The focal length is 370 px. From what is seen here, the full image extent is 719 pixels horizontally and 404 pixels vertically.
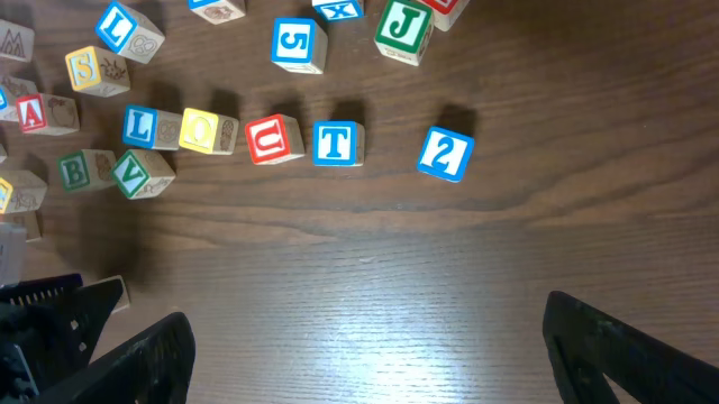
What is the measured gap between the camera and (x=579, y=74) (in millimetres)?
240

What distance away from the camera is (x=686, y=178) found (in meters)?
0.232

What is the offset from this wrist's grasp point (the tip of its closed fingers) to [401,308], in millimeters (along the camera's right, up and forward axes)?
(36, -48, 186)

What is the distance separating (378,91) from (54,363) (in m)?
0.293

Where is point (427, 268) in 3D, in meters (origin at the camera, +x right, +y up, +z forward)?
(0.054, -0.051, 0.274)

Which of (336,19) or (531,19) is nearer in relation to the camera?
(531,19)

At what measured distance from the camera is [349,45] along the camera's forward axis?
272 millimetres

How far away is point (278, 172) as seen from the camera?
29.4 centimetres

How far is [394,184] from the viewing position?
274mm

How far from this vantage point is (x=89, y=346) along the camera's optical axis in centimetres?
27.8

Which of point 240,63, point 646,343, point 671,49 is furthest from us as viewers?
point 240,63

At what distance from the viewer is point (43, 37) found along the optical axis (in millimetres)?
334

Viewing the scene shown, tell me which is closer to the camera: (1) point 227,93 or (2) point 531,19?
(2) point 531,19

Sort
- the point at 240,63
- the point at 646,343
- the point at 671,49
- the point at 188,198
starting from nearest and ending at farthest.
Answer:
the point at 646,343 → the point at 671,49 → the point at 240,63 → the point at 188,198

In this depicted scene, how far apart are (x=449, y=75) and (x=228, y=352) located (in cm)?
29.3

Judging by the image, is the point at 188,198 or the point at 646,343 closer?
the point at 646,343

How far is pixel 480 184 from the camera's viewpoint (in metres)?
0.260

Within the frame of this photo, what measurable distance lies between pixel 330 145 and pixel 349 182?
41 millimetres

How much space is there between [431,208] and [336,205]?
0.240 ft

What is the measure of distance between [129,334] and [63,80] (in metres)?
0.245

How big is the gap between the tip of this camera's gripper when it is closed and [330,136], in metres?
0.175

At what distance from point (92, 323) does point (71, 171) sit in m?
0.127

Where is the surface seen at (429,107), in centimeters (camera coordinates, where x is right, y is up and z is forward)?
(5.3, 6.8, 26.3)

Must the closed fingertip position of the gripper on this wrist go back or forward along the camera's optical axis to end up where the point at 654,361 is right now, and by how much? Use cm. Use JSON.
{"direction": "back", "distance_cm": 3.4}

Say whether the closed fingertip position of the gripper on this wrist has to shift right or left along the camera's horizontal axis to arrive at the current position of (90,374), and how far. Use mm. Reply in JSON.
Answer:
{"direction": "left", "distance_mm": 48}

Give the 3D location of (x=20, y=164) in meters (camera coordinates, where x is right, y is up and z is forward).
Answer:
(-0.328, 0.035, 0.353)

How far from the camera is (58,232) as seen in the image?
350 millimetres
